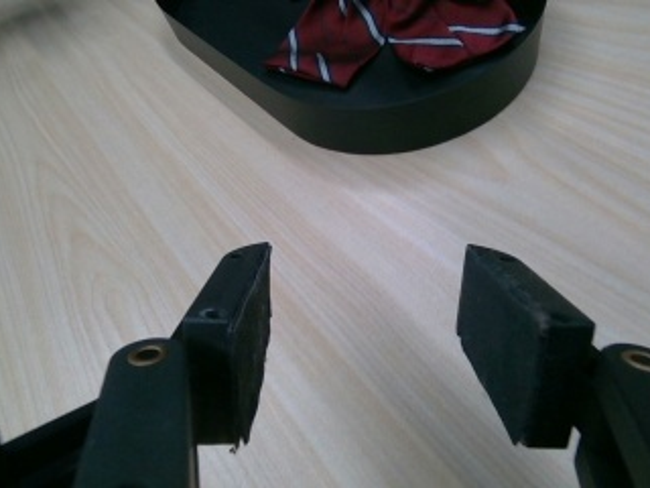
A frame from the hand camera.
Tell me how far into the scene the tray at pixel (370, 112) sits, measured from the camera. (Unit: metres) 0.19
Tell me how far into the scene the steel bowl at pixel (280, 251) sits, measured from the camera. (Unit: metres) not in this picture
Need depth of the spot at pixel (118, 226) from the camera. (Unit: metres) 0.23
